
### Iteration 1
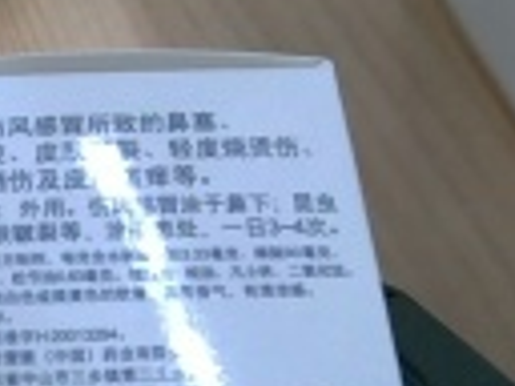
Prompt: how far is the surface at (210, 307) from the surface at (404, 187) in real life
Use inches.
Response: 4.2


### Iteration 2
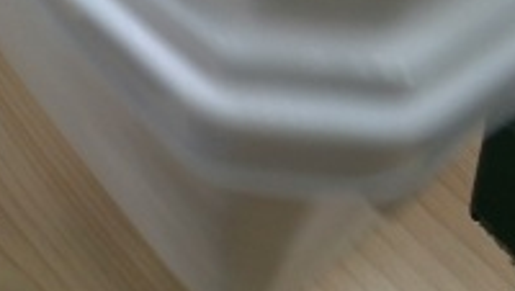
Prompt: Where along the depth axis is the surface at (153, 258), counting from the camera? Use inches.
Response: 6.9


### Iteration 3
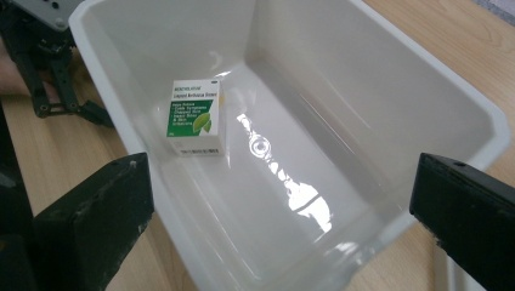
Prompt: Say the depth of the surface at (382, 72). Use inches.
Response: 8.2

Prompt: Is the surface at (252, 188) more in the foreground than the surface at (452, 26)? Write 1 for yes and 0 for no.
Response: 1

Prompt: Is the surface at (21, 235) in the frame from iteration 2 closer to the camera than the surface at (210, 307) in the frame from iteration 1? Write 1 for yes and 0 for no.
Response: 0


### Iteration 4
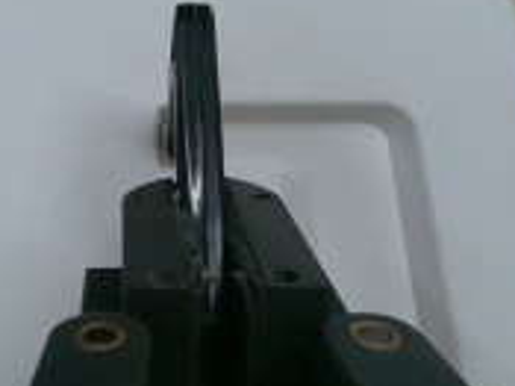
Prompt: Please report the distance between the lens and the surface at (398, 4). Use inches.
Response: 6.3


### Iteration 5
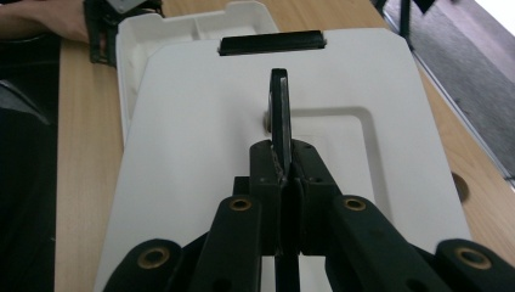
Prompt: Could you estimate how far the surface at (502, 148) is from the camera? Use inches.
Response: 43.6

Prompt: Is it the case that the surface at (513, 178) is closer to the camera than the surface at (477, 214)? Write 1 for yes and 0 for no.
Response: 0

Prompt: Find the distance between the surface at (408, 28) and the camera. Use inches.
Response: 51.1

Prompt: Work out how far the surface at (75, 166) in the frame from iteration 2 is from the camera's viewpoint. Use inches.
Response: 7.4


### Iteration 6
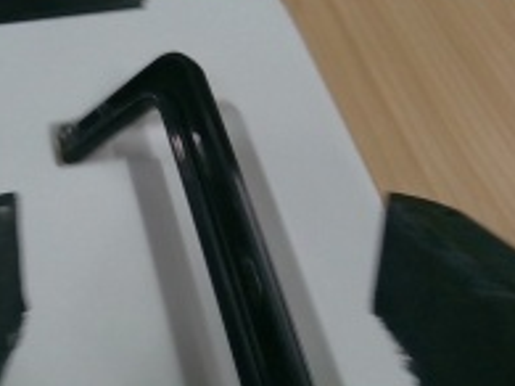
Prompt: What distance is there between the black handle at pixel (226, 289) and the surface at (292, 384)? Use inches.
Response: 1.0

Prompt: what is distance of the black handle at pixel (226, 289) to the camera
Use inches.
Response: 5.2

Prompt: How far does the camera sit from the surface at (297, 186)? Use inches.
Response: 7.0

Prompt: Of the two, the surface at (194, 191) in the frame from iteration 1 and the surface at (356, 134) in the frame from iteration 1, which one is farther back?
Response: surface at (356, 134) in the frame from iteration 1

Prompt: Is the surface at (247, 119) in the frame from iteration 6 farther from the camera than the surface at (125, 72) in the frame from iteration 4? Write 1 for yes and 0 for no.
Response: 1

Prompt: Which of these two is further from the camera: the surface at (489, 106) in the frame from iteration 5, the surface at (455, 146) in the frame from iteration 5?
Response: surface at (489, 106) in the frame from iteration 5

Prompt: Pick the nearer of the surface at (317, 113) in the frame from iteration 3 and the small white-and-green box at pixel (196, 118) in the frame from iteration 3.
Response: small white-and-green box at pixel (196, 118) in the frame from iteration 3

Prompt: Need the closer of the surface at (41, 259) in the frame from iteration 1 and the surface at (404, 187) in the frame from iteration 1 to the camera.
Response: surface at (41, 259) in the frame from iteration 1

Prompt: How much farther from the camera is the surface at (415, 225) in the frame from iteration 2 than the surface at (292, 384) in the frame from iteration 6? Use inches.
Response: 2.7

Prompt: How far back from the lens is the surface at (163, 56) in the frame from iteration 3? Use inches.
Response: 10.1

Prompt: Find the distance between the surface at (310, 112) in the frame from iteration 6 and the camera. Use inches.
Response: 7.6

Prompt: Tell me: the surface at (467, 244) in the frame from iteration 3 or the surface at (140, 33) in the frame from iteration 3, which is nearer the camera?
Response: surface at (467, 244) in the frame from iteration 3

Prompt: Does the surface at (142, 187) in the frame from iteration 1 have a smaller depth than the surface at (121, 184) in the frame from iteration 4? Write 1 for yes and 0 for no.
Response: 1

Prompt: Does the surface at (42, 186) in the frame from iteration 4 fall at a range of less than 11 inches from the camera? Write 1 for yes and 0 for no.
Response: 1

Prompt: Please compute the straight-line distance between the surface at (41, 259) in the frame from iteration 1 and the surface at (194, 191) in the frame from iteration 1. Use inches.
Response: 0.6

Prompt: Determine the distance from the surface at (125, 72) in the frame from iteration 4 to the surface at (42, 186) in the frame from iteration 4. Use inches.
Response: 1.3

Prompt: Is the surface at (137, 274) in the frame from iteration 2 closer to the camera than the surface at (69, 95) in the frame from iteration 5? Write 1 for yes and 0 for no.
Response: 1

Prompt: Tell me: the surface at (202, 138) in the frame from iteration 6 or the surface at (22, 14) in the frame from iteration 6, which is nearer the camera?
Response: surface at (202, 138) in the frame from iteration 6

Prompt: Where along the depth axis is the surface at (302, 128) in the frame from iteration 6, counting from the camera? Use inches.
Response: 7.4

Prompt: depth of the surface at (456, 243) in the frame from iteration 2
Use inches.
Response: 7.4

